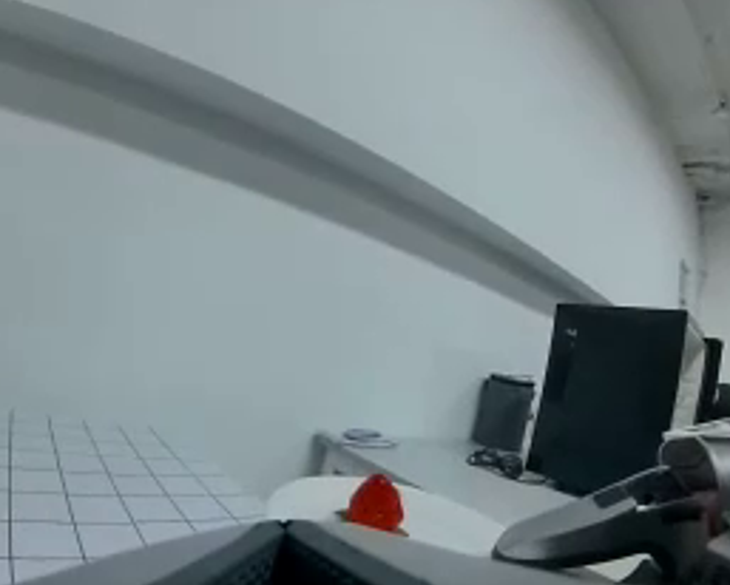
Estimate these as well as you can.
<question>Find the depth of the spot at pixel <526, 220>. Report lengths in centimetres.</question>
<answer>Looks like 148.0 centimetres.</answer>
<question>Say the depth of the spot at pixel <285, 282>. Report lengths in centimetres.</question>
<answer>Maybe 100.0 centimetres.</answer>
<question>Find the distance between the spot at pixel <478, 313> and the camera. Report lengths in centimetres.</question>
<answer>About 152.7 centimetres.</answer>
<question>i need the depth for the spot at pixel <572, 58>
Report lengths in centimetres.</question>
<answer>Roughly 186.3 centimetres from the viewpoint.</answer>
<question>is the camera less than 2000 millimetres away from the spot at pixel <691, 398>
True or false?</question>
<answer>True</answer>
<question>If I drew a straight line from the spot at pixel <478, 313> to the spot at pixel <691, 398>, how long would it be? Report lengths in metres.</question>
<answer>It's about 0.725 metres.</answer>
